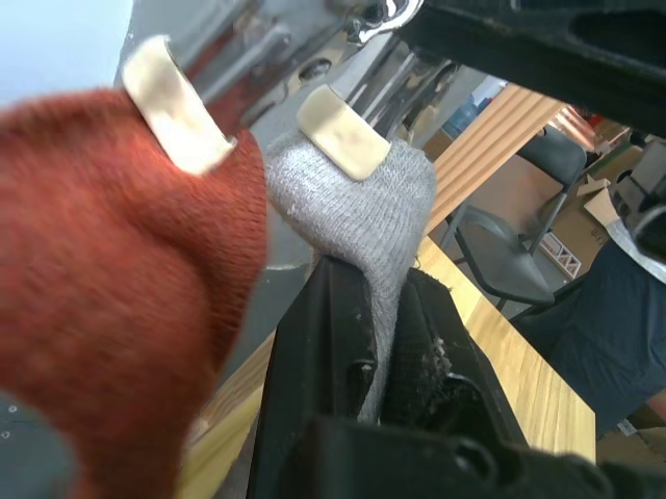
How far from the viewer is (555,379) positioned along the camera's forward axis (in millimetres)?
459

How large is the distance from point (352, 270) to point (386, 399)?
2.4cm

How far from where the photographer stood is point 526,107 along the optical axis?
0.944 ft

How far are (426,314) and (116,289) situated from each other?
0.05 meters

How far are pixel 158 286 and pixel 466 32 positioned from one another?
0.06 metres

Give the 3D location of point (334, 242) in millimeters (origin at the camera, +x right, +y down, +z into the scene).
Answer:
(1, -1, 78)

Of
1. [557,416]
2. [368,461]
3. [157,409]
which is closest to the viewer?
[368,461]

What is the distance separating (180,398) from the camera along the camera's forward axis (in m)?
0.07

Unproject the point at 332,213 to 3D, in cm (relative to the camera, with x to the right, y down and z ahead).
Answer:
(0.0, -0.7, 8.0)

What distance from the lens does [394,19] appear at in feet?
0.21

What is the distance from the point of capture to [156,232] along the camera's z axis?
67 millimetres

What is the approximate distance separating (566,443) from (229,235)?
452 mm

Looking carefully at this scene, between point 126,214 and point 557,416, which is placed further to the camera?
point 557,416

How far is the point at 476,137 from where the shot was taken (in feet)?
1.04

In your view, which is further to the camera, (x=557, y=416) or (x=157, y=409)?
(x=557, y=416)

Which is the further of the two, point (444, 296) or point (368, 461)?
point (444, 296)

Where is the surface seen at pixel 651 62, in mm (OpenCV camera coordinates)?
(45, -26, 57)

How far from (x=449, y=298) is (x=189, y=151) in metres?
0.05

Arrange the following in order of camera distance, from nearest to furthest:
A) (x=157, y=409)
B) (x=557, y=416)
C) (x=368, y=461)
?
(x=368, y=461) < (x=157, y=409) < (x=557, y=416)

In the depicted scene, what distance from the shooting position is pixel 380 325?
0.245ft

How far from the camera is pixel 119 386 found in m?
0.06

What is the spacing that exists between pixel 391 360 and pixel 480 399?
0.02 meters

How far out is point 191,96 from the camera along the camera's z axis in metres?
0.07
